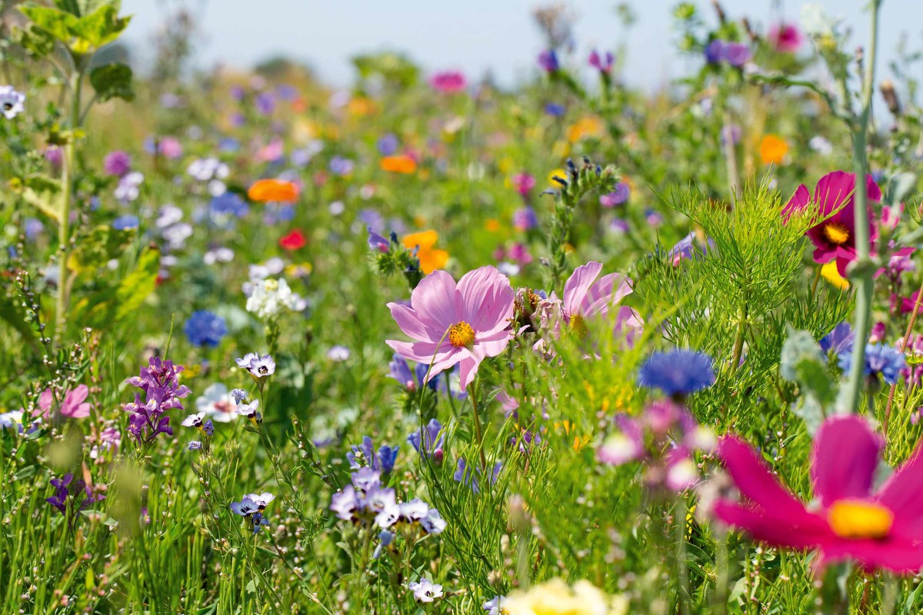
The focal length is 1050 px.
**Question:** What is the distance between the camera and the flower center disc at (859, 519)?
(a) 50 cm
(b) 28 cm
**Answer:** (b)

**Question:** Does the spot at (741, 345) lie farther from the camera than the flower petal at (844, 459)?
(a) Yes
(b) No
**Answer:** (a)

**Question:** Find the distance between the magenta petal at (774, 525) and the camera.
(a) 18 cm
(b) 8 cm
(c) 12 cm
(d) 28 cm
**Answer:** (d)

**Question:** Camera distance of the spot at (859, 510)?
(a) 28 cm
(b) 15 cm
(c) 8 cm
**Answer:** (a)

**Question:** How far does the spot at (874, 502) lie from the point of view of this shot?
(a) 56 cm
(b) 29 cm
**Answer:** (b)

**Question:** The spot at (490, 488) is how far from the camera?
(a) 18 cm
(b) 39 cm
(c) 27 cm
(d) 12 cm
**Answer:** (b)

